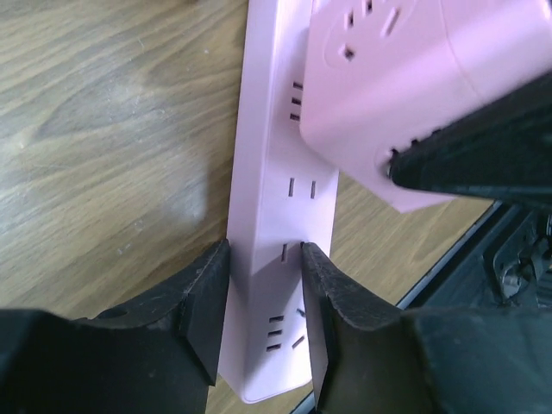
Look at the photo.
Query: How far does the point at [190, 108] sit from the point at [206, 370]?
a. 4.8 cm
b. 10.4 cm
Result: b
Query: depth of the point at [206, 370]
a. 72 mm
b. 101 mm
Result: b
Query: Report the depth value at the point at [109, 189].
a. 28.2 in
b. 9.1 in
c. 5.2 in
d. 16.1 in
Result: c
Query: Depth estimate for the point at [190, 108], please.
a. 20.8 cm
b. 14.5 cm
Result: b
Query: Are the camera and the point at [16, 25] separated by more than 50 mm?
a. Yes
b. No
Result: a
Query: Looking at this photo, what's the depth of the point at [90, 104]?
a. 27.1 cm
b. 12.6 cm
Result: b
